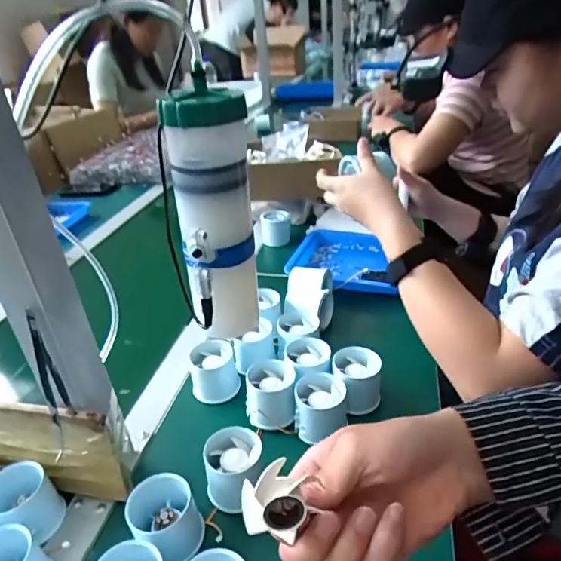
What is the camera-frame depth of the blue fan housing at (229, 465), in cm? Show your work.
Edge pixels: (232, 426), (232, 514)
Real size across the line of sight ≈ 7.9 cm
Size in the image = 514 − 426 = 88 px
Focal length ≈ 460 px
Depth = focal length × real size ÷ size in the image = 460 × 7.9 ÷ 88 = 41.3 cm
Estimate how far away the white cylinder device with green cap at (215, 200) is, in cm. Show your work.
Edge pixels: (196, 61), (231, 338)
Real size across the line of sight ≈ 20.3 cm
Size in the image = √((231 − 196)² + (338 − 61)²) = 279 px
Depth = focal length × real size ÷ size in the image = 460 × 20.3 ÷ 279 = 33.5 cm
